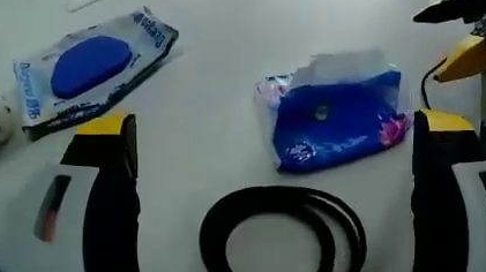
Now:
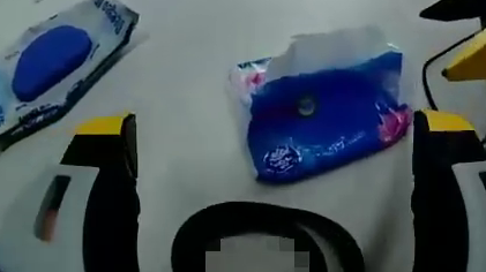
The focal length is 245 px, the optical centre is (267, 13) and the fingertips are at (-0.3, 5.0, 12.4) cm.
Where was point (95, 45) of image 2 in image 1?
[135, 55]
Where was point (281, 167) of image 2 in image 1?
[299, 158]
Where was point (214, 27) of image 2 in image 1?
[242, 46]
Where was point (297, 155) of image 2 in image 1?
[312, 149]
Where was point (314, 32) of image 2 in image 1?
[330, 53]
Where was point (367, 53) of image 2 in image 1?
[372, 71]
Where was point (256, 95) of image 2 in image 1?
[284, 97]
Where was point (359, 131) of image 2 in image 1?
[363, 135]
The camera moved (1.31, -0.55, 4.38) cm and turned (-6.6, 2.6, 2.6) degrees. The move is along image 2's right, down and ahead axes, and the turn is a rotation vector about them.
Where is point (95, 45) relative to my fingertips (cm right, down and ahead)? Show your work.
Same point in image 1: (135, 55)
Lens distortion: too large to triangulate
Depth: about 19.9 cm
Right of the camera: about -17.3 cm
Down from the camera: about 3.2 cm
From the fingertips = (right, down, depth) - fingertips = (-17.3, 3.2, 19.9) - (-0.3, 5.0, 12.4) = (-17.0, -1.8, 7.5) cm
Would the fingertips close on that exact spot? no
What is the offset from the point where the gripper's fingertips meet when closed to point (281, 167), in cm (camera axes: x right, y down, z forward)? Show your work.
Same point in image 1: (299, 158)
Lens distortion: significant, but it mostly cancels in the depth
Corrected for the turn = (299, 158) rotated by (6.6, -2.6, -2.6) degrees = (292, 120)
Shift in y = 120 - 167 = -47 px
Pixels from centre = 120 - 13 = 107 px
Depth = (focal length * move down - pixels from centre * move ahead) / shift = (245 * (-0.55) - 107 * 4.38) / (-47) = (-134.75 - 468.66) / (-47) = -603.41 / (-47) = 12.8 cm
Right of the camera: about 0.8 cm
Down from the camera: about 9.4 cm
From the fingertips = (right, down, depth) - fingertips = (0.8, 9.4, 12.8) - (-0.3, 5.0, 12.4) = (1.1, 4.4, 0.4) cm
Would the fingertips close on that exact spot? no
